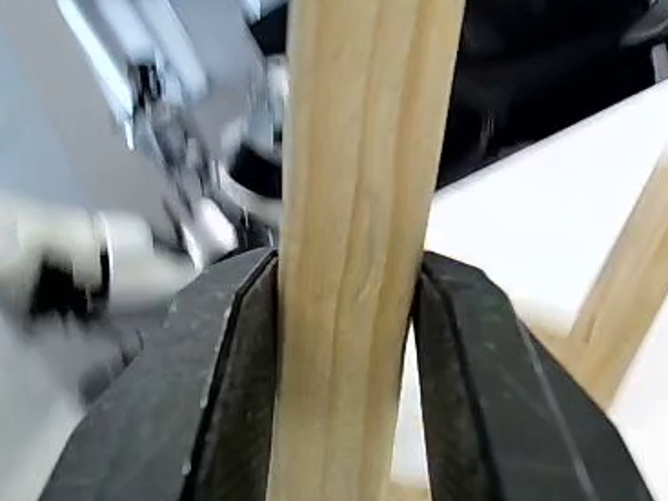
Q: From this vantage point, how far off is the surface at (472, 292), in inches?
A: 3.2
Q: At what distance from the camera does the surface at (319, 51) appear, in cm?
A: 7.9
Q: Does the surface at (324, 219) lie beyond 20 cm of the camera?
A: no
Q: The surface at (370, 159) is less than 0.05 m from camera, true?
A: no
